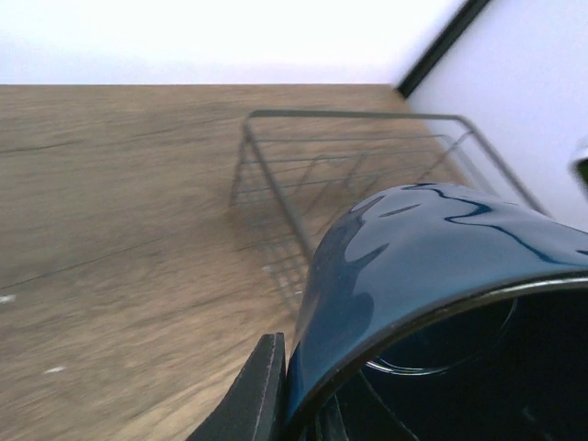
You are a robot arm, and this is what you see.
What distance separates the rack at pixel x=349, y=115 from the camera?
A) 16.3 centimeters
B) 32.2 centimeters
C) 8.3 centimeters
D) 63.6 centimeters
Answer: D
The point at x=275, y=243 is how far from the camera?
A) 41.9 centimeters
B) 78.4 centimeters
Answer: A
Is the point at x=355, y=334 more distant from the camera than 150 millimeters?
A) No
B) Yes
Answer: A
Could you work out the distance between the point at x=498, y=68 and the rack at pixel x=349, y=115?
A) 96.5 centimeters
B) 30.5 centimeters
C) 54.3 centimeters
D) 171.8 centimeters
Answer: B
